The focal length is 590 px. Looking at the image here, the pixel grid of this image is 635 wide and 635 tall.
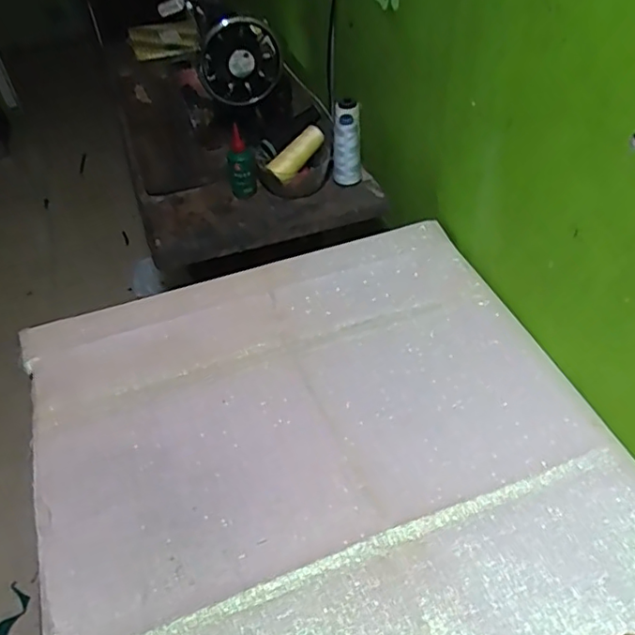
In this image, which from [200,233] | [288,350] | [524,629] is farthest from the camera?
[200,233]

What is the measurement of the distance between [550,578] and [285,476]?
0.894ft

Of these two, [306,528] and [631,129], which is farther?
[306,528]

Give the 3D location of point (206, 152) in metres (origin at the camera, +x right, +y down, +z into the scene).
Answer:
(-0.202, -0.301, 1.075)

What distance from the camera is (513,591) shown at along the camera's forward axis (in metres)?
0.533

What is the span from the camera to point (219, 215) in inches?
38.96

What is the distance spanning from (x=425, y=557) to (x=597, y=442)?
9.11 inches

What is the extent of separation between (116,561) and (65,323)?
36.0 cm

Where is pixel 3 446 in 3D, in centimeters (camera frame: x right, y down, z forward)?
(-84.9, 34.7, 158.0)

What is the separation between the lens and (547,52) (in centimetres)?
61.4

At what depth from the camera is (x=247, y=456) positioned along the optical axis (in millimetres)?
651

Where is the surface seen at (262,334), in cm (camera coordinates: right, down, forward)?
(-7.3, 2.2, 78.0)

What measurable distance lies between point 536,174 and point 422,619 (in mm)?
490

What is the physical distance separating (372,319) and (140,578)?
16.32 inches

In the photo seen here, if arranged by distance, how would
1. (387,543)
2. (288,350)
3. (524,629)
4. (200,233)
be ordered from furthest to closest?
(200,233), (288,350), (387,543), (524,629)

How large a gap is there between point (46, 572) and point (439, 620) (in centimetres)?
37.7

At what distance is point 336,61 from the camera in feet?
3.886

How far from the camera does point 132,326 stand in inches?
31.11

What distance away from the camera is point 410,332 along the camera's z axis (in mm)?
770

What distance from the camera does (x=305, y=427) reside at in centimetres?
67.2

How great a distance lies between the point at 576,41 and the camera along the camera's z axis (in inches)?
22.75

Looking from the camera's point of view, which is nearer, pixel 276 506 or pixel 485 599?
pixel 485 599

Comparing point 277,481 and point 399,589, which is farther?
point 277,481
